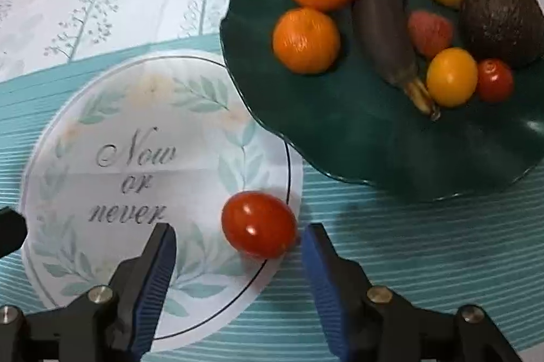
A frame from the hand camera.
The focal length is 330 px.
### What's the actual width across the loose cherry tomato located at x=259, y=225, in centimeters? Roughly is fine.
About 3 centimeters, judging by the image.

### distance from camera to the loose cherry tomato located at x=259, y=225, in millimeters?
Depth: 139 millimeters.

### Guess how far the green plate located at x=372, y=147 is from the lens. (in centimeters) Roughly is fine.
That's 16 centimeters.

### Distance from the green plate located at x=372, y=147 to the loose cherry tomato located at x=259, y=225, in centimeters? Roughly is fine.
Approximately 7 centimeters.

